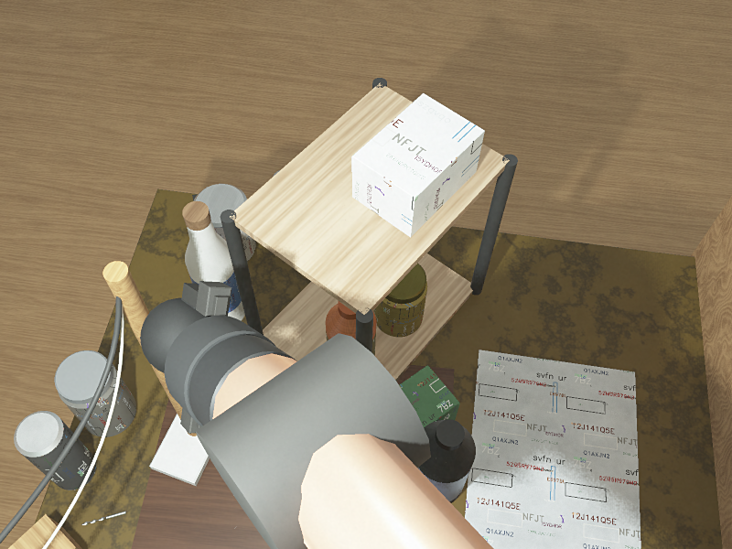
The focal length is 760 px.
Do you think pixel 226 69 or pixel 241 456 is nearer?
pixel 241 456

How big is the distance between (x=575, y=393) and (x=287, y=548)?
68.4cm

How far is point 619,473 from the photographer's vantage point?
3.134ft

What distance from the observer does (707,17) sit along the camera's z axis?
2.422 m

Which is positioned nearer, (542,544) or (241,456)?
(241,456)

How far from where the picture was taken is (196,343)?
0.543m

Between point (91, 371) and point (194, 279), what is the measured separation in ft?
0.537

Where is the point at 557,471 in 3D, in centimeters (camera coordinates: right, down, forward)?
(23.9, 24.6, 95.5)

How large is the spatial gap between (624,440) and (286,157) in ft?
4.455

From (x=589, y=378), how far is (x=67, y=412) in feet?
3.923

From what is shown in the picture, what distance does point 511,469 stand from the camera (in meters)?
0.956

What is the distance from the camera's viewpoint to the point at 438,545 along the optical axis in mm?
357

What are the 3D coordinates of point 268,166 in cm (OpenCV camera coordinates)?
(-26.5, -29.3, 208.3)

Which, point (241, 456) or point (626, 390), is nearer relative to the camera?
point (241, 456)

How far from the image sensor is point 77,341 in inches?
70.81

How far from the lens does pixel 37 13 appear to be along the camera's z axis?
2.396 meters

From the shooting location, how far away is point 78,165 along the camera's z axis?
2.078 meters

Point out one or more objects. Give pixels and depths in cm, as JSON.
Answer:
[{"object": "can", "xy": [47, 446], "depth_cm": 82.7}, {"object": "jar", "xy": [403, 305], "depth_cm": 96.3}]
